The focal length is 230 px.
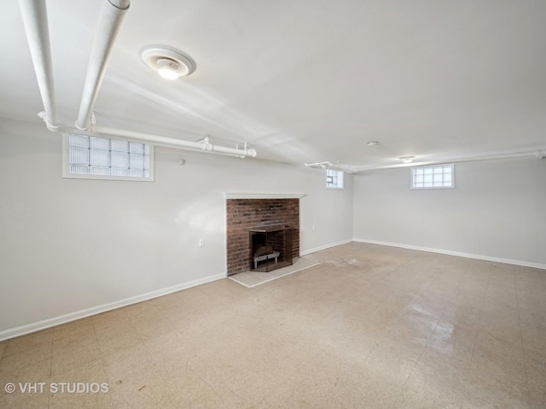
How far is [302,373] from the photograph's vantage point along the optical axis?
1.86m

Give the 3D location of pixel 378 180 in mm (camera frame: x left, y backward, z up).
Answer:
(-3212, -6776, 731)

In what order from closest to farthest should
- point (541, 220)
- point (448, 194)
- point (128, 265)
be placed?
point (128, 265), point (541, 220), point (448, 194)

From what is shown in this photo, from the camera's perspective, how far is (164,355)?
2.09 meters

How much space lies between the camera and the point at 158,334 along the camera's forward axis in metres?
2.41

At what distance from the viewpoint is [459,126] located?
2.56 meters

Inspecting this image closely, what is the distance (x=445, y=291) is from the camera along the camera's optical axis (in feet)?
11.1

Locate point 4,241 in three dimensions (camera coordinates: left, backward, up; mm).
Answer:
(2744, -2398, -382)

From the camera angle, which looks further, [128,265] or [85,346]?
[128,265]

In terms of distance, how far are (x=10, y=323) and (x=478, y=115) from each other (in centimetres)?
523

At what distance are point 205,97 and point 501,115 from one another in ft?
9.38

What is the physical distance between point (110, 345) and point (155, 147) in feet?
7.92

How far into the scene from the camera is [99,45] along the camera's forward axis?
980 mm

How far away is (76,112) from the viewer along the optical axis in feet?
7.46

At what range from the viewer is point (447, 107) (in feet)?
6.71

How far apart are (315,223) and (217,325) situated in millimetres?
3899

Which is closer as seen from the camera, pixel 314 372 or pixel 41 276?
pixel 314 372

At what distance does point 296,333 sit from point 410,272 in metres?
3.04

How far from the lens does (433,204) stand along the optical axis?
5.75 meters

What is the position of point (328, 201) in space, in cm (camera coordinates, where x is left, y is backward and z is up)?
(-159, -636, 8)

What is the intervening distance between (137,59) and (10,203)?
2.30 metres

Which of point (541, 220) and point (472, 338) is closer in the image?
point (472, 338)

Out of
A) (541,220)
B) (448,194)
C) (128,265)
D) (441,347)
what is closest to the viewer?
(441,347)
